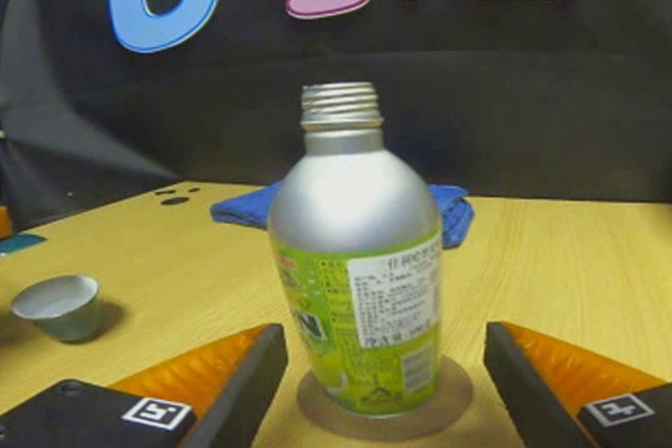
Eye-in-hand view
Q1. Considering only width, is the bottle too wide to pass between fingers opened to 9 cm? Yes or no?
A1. no

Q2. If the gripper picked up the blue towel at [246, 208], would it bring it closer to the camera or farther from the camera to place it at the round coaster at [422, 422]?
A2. closer

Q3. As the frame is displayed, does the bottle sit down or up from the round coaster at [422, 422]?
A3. up

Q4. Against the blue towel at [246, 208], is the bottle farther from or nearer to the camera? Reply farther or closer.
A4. closer

